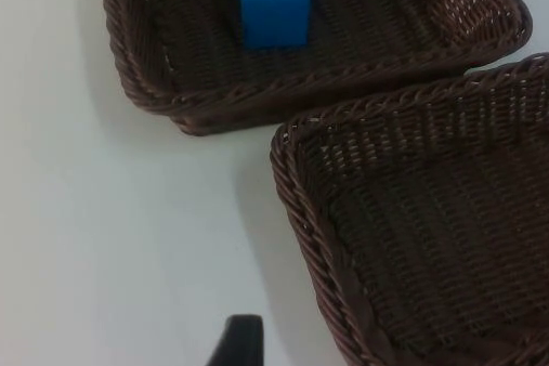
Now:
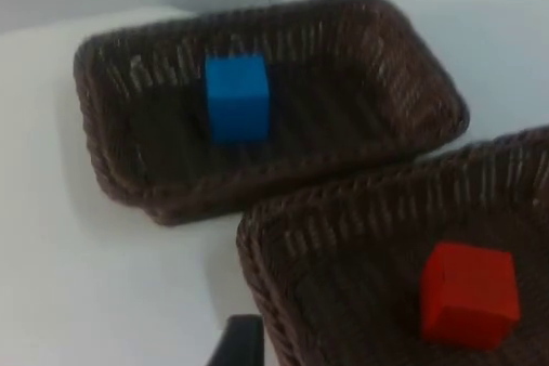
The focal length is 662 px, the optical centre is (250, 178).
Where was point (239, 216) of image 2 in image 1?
[274, 128]
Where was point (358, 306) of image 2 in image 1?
[397, 227]
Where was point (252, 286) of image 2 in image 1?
[287, 202]
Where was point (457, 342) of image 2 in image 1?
[501, 268]
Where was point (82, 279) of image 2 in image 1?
[107, 189]
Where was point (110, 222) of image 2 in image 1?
[136, 130]
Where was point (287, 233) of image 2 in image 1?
[325, 148]
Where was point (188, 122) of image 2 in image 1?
[220, 25]
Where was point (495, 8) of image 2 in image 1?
out of view
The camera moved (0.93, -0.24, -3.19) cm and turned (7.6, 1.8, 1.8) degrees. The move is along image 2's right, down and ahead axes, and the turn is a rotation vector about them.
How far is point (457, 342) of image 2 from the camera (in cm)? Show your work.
Match in image 1: (501, 268)
Lens distortion: small
With the camera's turn undone = (501, 268) rotated by (-7.6, -1.8, -1.8) degrees = (488, 350)
Shift in x = 488 - 457 = 31 px
Pixels from centre = 488 - 250 = 238 px
Depth = (focal length * move right - pixels from centre * move ahead) / shift = (662 * 0.93 - 238 * (-3.19)) / 31 = (615.66 - (-759.22)) / 31 = 1374.88 / 31 = 44.4 cm
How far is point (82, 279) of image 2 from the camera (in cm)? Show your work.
Match in image 1: (107, 189)
Lens distortion: small
With the camera's turn undone = (107, 189) rotated by (-7.6, -1.8, -1.8) degrees = (85, 283)
Shift in y = 283 - 279 = 4 px, too small to triangulate
Estimated depth ~ 49.7 cm
